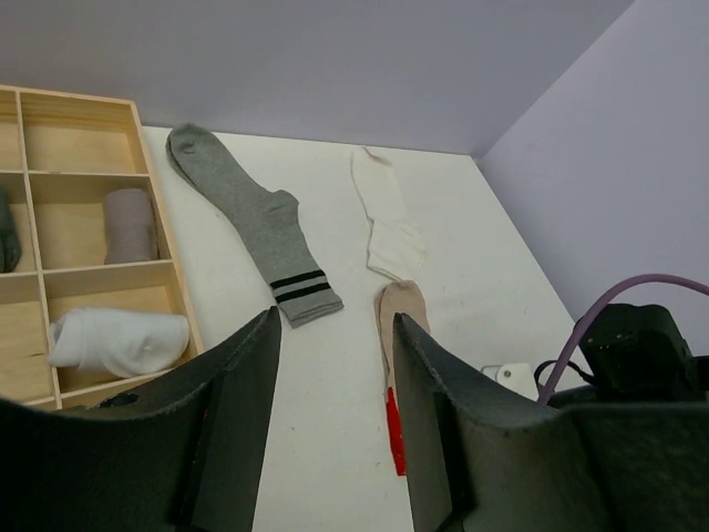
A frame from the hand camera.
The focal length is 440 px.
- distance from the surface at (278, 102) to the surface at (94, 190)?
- About 10.8 inches.
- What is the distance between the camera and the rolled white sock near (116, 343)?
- About 13.9 inches.
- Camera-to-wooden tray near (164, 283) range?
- About 17.7 inches.
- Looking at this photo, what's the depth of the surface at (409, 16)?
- About 22.2 inches.
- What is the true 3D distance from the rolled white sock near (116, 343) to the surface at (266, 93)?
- About 15.3 inches.
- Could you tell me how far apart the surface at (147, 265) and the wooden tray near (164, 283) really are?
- About 1.6 inches.
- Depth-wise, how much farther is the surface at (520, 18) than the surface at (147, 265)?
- About 9.1 inches.
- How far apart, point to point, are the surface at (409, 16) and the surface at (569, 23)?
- About 12.5 inches.
